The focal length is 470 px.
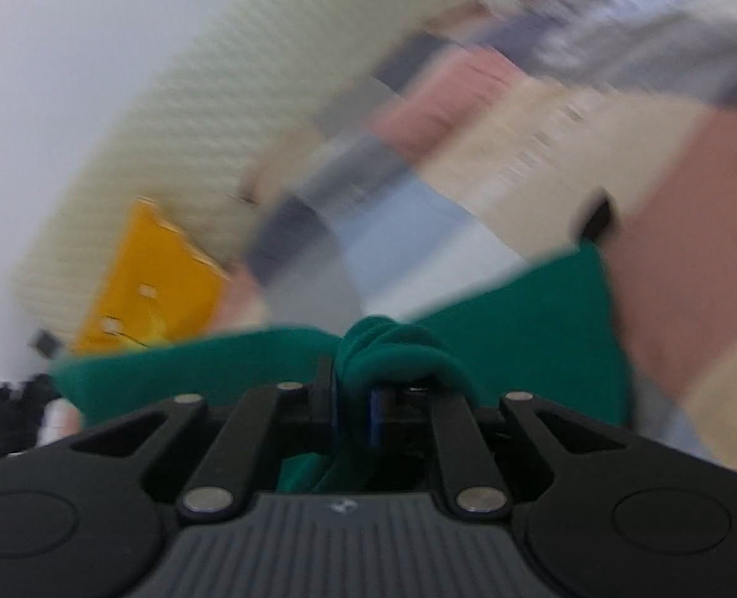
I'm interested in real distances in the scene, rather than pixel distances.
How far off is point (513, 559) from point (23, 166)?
5.028 ft

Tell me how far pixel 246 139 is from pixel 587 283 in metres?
0.96

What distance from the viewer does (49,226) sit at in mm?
1096

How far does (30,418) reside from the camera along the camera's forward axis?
1.23 meters

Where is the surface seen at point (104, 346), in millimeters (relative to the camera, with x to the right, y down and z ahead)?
(-702, 141, 1091)

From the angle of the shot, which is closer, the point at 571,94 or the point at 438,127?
the point at 571,94

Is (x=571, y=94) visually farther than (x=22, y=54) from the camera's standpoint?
No

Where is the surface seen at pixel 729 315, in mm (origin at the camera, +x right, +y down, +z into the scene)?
(221, 16, 220)

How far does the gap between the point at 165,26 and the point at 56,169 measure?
0.53 m

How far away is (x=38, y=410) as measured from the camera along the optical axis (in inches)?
49.32

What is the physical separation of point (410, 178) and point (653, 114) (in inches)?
16.30

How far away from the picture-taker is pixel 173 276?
102.3cm

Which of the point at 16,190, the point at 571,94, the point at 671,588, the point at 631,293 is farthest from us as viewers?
the point at 16,190

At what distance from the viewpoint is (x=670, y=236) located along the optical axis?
30.4 cm

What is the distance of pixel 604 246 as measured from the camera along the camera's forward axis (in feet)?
1.17

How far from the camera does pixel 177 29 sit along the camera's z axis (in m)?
0.98

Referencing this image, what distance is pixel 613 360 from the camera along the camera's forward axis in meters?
0.26

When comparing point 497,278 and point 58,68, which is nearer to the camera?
point 497,278

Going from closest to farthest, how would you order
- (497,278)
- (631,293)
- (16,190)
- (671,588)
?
(671,588)
(631,293)
(497,278)
(16,190)

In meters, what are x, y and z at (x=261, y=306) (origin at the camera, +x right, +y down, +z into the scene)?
(-0.185, 0.014, 0.792)

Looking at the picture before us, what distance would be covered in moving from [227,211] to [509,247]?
0.84 meters

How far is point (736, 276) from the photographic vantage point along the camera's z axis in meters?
0.23

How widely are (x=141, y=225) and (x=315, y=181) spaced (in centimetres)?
52.1
